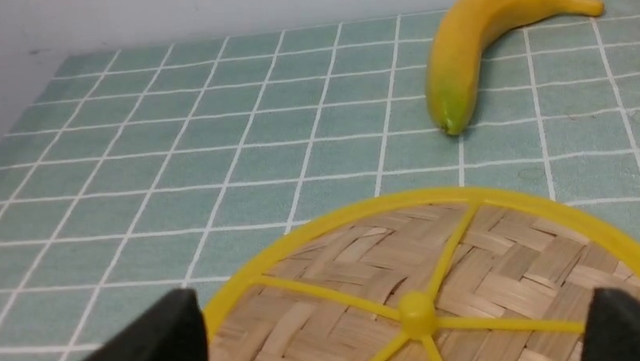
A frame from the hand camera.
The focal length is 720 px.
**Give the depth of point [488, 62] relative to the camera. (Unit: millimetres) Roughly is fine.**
449 mm

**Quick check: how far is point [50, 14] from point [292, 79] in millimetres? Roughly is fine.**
214 mm

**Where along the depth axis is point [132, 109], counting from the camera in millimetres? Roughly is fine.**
499 mm

